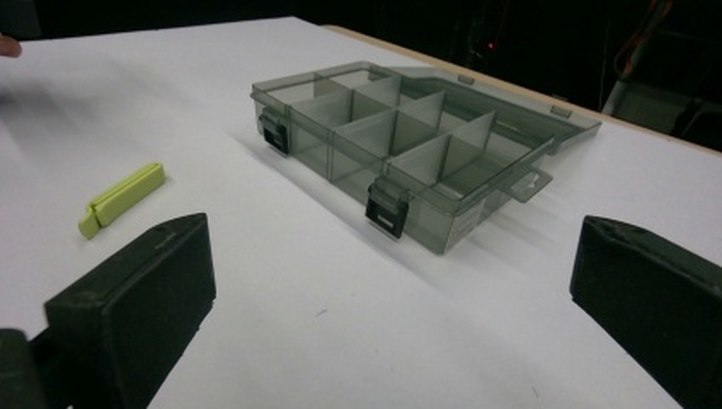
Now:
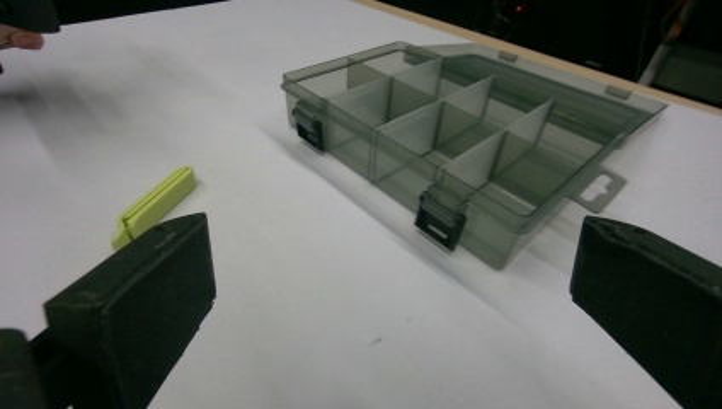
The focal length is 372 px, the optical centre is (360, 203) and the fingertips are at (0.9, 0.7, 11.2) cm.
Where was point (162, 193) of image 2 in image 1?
[131, 184]
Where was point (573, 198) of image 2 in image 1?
[504, 190]
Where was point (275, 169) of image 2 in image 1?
[241, 169]
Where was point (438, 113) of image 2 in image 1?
[392, 120]
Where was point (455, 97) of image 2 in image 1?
[408, 107]
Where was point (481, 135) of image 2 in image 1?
[429, 140]
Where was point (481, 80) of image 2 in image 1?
[432, 94]
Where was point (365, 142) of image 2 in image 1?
[323, 143]
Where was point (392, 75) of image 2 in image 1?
[353, 88]
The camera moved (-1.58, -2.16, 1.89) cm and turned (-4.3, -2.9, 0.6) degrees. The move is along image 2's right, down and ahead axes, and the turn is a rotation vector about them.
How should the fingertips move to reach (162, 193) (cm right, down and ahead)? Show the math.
Match in image 1: (131, 184)
Lens distortion: small
Corrected for the turn = (131, 184) rotated by (4.3, 2.9, -0.6) degrees = (155, 159)
Parallax in y = 159 - 193 = -34 px
Pixels from centre = 159 - 203 = -44 px
Depth = (focal length * move down - pixels from centre * move ahead) / parallax = (372 * (-2.16) - (-44) * 1.89) / (-34) = (-803.52 - (-83.16)) / (-34) = -720.36 / (-34) = 21.2 cm
Right of the camera = (x - centre x) * depth / focal length = (162 - 360) * 21.2 / 372 = -11.3 cm
Down from the camera = (y - centre y) * depth / focal length = (193 - 203) * 21.2 / 372 = -0.6 cm
Offset = (right, down, depth) - fingertips = (-11.3, -0.6, 21.2) - (0.9, 0.7, 11.2) = (-12.2, -1.3, 10.0) cm
Is that point where the fingertips would close? no
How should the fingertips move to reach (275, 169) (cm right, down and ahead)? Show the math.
Match in image 1: (241, 169)
Lens distortion: small
Corrected for the turn = (241, 169) rotated by (4.3, 2.9, -0.6) degrees = (260, 142)
Parallax in y = 142 - 169 = -27 px
Pixels from centre = 142 - 203 = -61 px
Depth = (focal length * move down - pixels from centre * move ahead) / parallax = (372 * (-2.16) - (-61) * 1.89) / (-27) = (-803.52 - (-115.29)) / (-27) = -688.23 / (-27) = 25.5 cm
Right of the camera = (x - centre x) * depth / focal length = (275 - 360) * 25.5 / 372 = -5.8 cm
Down from the camera = (y - centre y) * depth / focal length = (169 - 203) * 25.5 / 372 = -2.3 cm
Offset = (right, down, depth) - fingertips = (-5.8, -2.3, 25.5) - (0.9, 0.7, 11.2) = (-6.7, -3.0, 14.3) cm
Is that point where the fingertips would close? no
